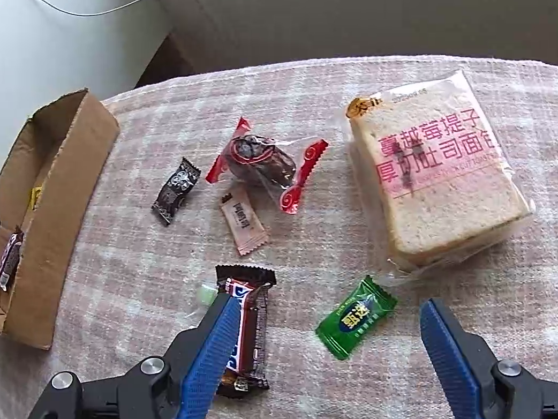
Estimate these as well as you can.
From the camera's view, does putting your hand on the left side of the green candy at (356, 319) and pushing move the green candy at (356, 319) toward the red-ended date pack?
no
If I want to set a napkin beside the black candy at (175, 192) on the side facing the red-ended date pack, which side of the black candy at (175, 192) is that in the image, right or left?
right
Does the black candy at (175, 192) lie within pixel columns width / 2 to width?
no
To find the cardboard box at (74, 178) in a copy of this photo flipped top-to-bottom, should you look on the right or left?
left
